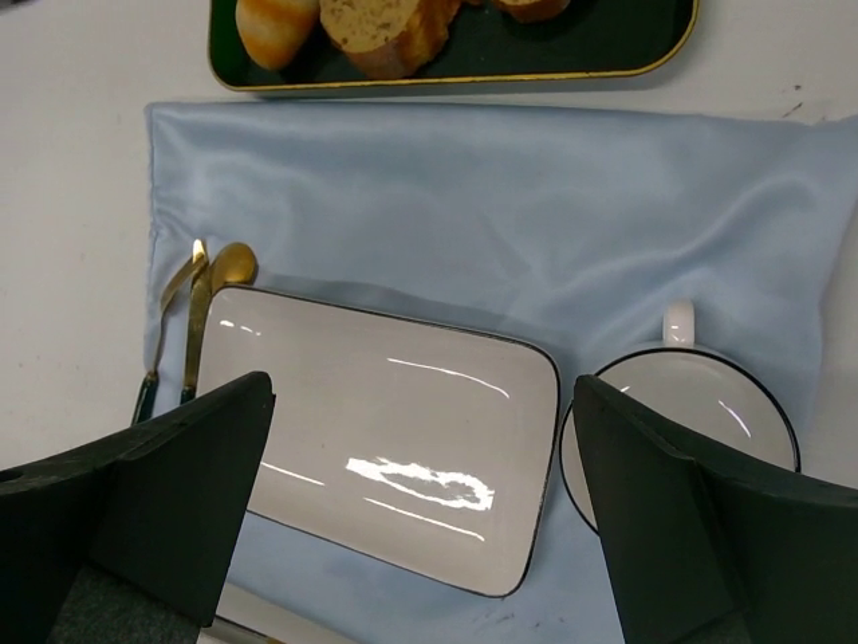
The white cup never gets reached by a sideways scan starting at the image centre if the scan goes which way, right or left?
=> Left
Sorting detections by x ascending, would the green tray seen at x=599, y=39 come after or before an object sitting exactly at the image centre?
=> After
